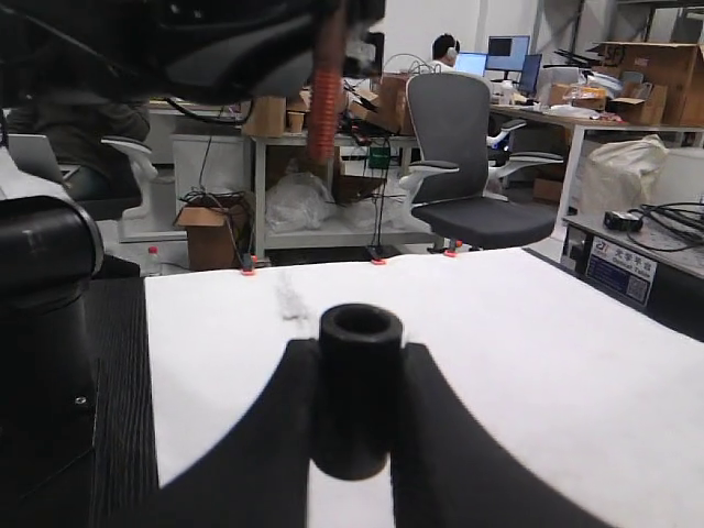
Q1. is the black sleeve at 359,378 nearer to camera compared to the point at 590,241
(yes/no)
A1. yes

Q2. Where along the depth axis is the point at 404,46, counting from the camera?
A2. 12.5 ft

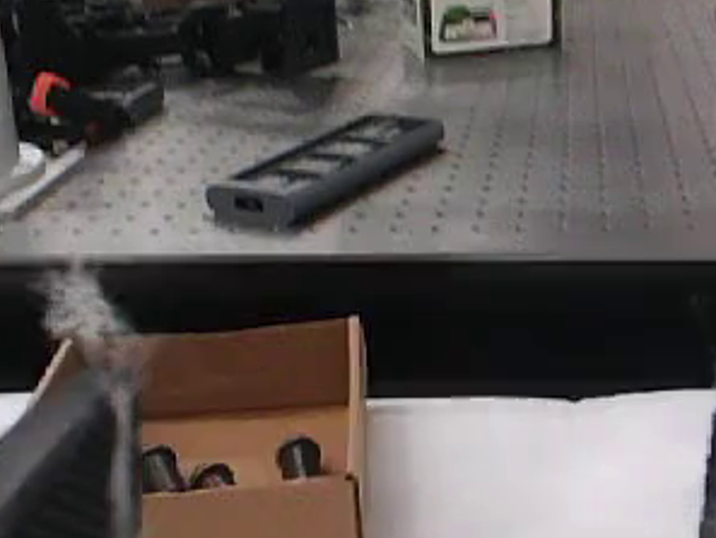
Q3. is the box at 244,529 nearer to camera compared to the point at 109,54
(yes/no)
A3. yes

Q4. Where along the depth axis is the point at 659,85, counting from the camera?
A4. 3.2 ft

